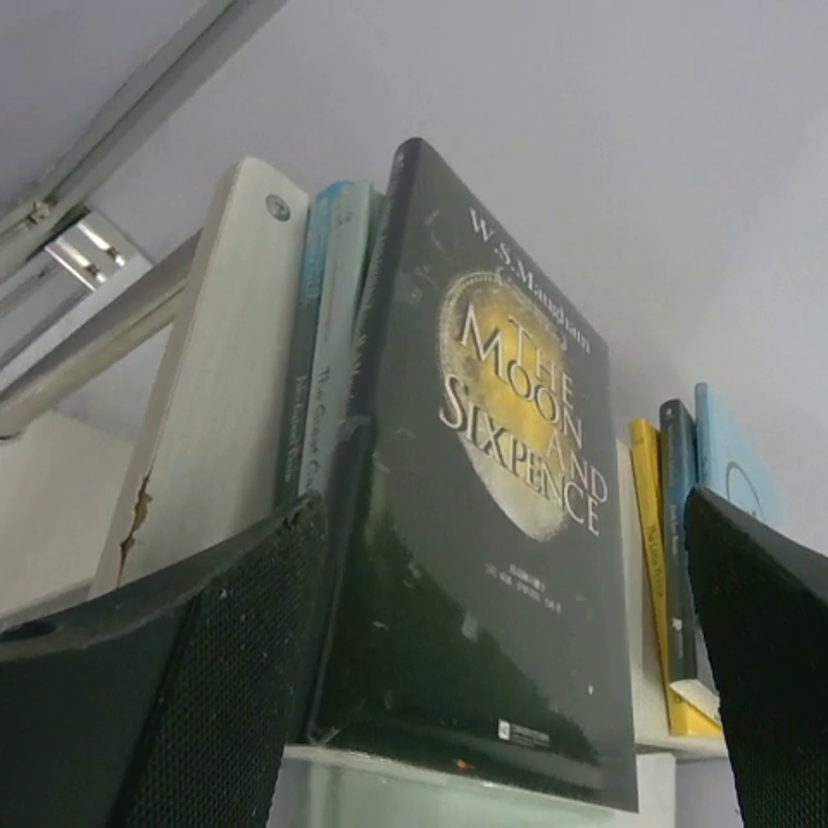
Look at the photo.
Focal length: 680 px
What distance lies between the black book at column 475, row 654 and the tips of the gripper (cm)? No need to be exact.
6
Before grasping the teal book at column 290, row 413, does the gripper need to go left?
yes
Along the gripper's axis, how far is the teal book at column 290, row 413 ahead of the jaws (cm)? No need to be exact.
7
